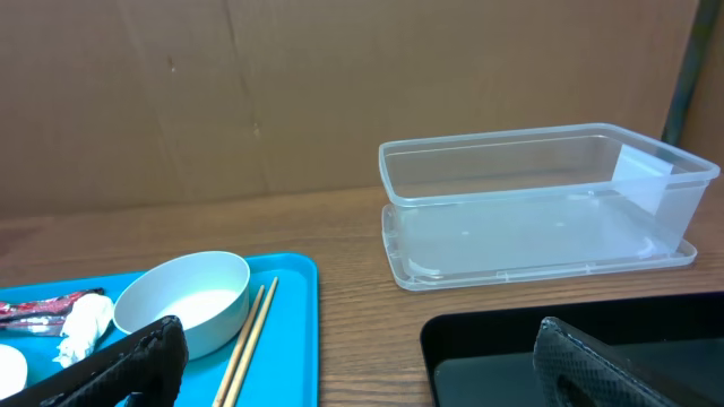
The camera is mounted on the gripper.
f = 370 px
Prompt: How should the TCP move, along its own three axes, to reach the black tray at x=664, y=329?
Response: Shift 9.7 inches to the right, 5.7 inches down and 6.1 inches forward.

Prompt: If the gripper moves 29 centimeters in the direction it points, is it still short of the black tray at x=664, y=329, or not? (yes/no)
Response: No

